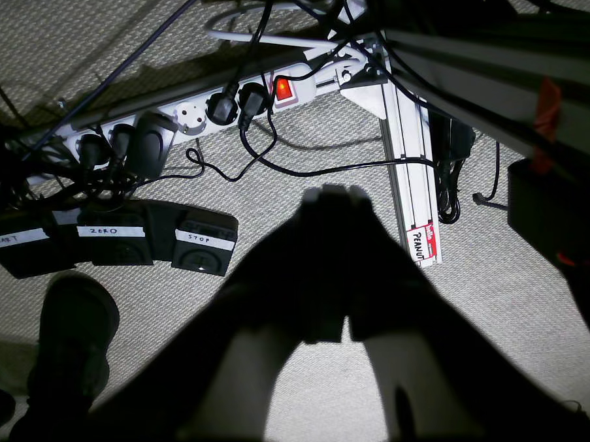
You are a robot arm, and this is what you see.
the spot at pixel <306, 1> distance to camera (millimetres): 436
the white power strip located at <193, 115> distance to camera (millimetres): 467
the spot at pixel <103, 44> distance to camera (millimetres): 464
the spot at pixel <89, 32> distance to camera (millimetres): 458
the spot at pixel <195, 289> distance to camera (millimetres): 639
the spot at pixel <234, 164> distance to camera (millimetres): 536
